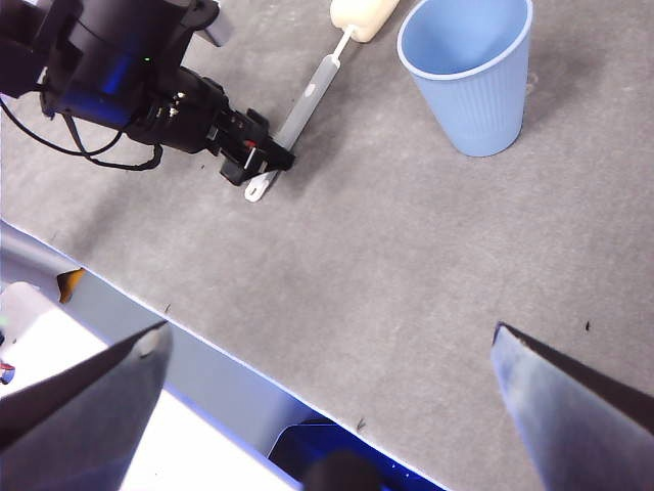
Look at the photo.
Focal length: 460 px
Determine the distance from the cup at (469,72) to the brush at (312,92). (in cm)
approx. 22.0 cm
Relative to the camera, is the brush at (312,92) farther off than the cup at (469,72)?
yes
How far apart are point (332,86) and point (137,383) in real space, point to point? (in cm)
approx. 41.1 cm
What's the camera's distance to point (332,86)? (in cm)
approx. 46.7 cm
